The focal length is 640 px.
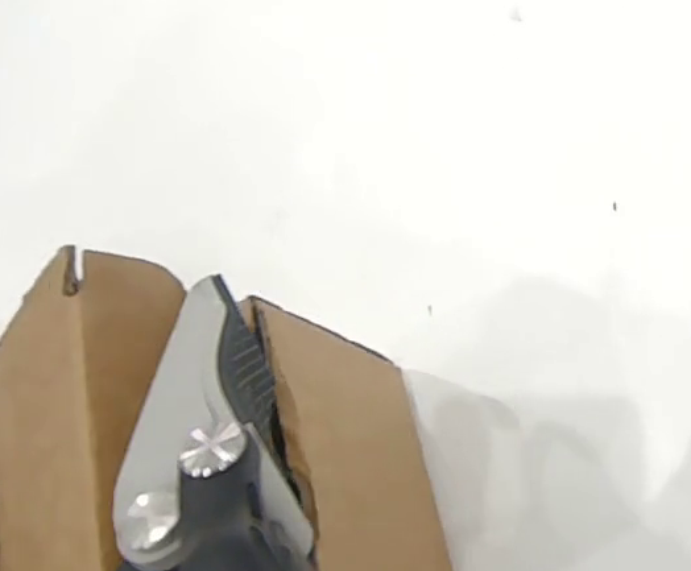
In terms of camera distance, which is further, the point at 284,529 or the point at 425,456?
the point at 425,456

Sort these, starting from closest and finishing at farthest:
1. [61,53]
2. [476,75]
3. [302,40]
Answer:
[476,75] < [302,40] < [61,53]

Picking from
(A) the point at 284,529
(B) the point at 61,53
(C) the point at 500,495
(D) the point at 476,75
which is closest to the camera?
(A) the point at 284,529

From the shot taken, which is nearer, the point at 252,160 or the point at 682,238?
the point at 682,238

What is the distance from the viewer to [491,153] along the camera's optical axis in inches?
9.71

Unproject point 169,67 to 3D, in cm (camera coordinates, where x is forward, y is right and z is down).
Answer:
(32.6, -8.1, -10.3)

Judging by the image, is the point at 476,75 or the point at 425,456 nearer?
the point at 425,456

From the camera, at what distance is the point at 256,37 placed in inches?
12.42

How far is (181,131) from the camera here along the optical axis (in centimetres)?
30.8

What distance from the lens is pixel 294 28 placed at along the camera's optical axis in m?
0.309

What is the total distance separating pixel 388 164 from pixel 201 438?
0.186m

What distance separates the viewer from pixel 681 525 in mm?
176

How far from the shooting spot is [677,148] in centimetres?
21.8

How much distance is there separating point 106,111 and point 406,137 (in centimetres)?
15.1

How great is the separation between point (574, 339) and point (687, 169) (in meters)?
0.079

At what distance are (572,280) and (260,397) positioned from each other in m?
0.142

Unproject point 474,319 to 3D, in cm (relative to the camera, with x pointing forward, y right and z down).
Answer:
(22.5, 4.7, 1.3)

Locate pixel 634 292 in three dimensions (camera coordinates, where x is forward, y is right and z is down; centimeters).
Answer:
(20.6, 10.1, 0.3)

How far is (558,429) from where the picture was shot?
0.200m

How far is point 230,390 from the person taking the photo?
10.2 cm

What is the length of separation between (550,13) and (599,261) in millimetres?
122

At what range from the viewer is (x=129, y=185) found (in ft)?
1.000

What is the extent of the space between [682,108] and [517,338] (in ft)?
0.373
